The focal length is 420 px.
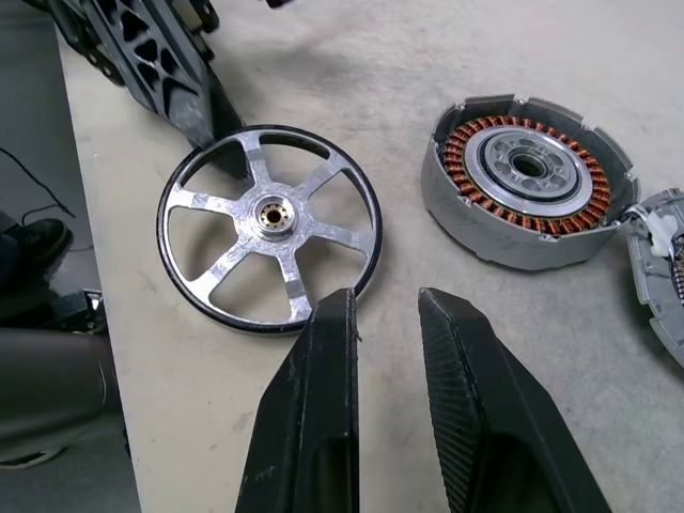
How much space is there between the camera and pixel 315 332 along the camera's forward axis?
0.068 metres

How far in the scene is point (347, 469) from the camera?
0.050 m

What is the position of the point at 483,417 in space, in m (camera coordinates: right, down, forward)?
(0.019, 0.020, 0.053)

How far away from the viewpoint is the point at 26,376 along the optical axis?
275mm

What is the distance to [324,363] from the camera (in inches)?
2.36

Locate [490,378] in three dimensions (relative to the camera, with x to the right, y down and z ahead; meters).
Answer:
(0.021, 0.017, 0.057)

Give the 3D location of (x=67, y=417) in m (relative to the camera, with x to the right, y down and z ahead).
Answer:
(-0.194, 0.116, 0.304)

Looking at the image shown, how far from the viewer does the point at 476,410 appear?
5.4cm

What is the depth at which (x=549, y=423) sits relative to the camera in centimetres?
5.4

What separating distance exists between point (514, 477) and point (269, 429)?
0.031m

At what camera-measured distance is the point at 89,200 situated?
5.20 inches

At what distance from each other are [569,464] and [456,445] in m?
0.015

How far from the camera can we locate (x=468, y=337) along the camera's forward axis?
0.209 ft

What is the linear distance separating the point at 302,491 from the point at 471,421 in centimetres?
2.3

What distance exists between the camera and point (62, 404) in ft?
0.972
